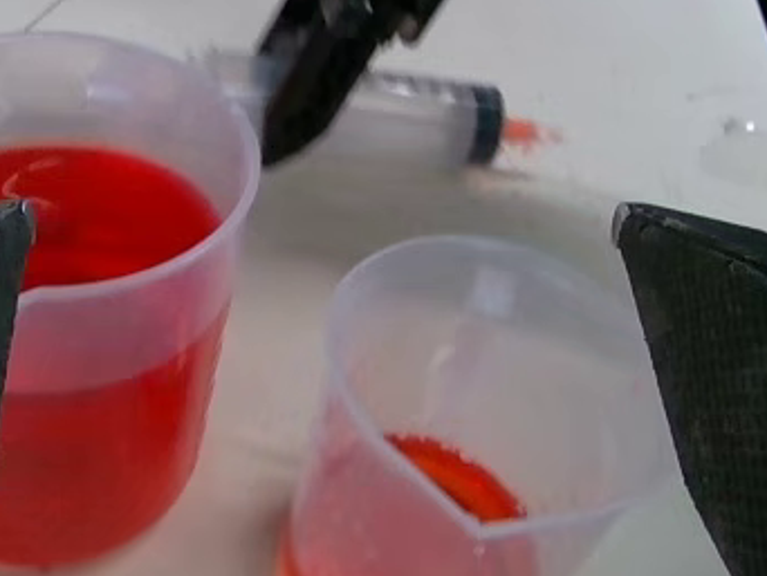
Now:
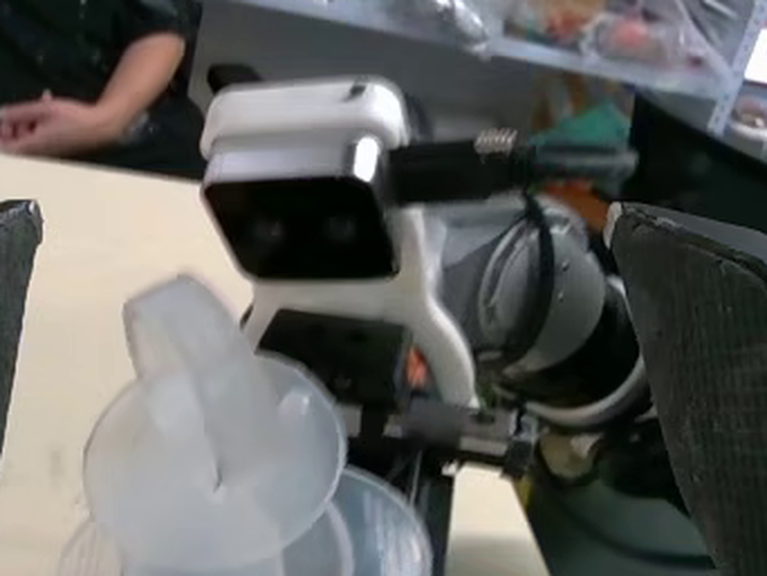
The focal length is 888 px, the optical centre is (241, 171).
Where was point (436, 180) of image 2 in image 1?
moved
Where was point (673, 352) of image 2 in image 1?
on the gripper
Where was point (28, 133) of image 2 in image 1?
out of view
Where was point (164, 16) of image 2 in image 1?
out of view
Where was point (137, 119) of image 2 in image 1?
out of view
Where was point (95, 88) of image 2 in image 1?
out of view
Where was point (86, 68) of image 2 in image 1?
out of view
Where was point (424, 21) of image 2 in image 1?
out of view
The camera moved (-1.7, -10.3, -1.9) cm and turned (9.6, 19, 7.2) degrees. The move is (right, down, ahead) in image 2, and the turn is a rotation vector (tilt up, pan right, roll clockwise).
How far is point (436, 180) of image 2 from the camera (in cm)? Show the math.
Same point in image 1: it moved, so can't triangulate
Depth by eye ≈ 20.0 cm
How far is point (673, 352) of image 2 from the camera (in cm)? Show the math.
Same point in image 1: it moves with the camera, so can't triangulate
Depth by eye ≈ 9.0 cm
